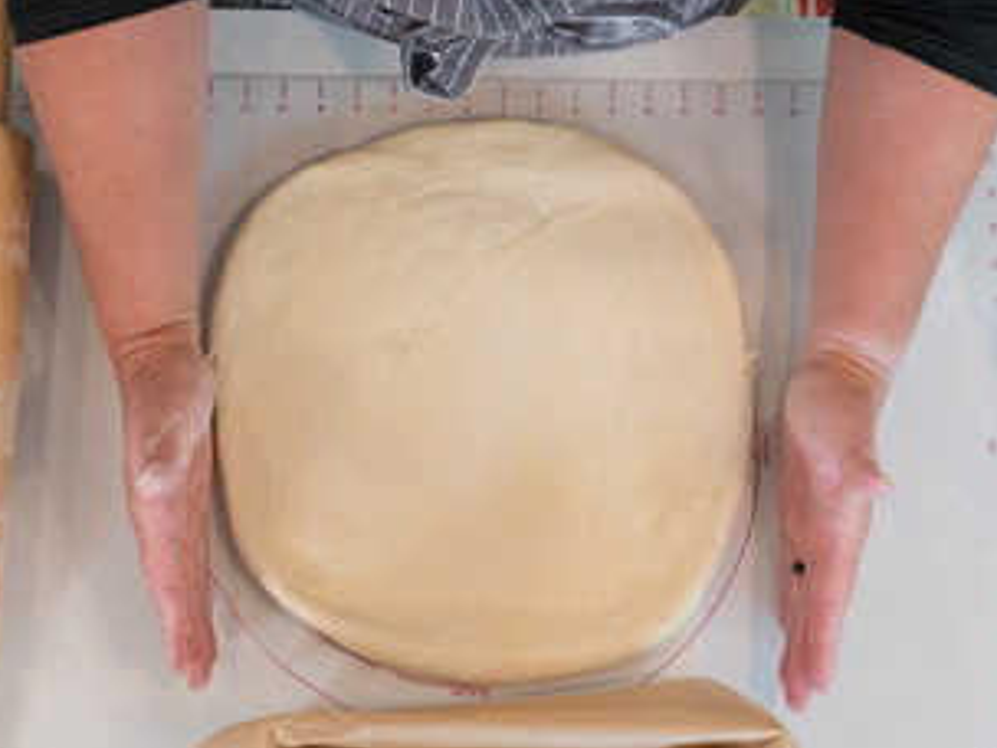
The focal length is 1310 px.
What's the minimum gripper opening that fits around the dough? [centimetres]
I'd put it at 27.8 centimeters.
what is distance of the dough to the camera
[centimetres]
I'd say 66.5 centimeters.
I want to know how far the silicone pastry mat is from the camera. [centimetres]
The silicone pastry mat sits about 68.3 centimeters away.
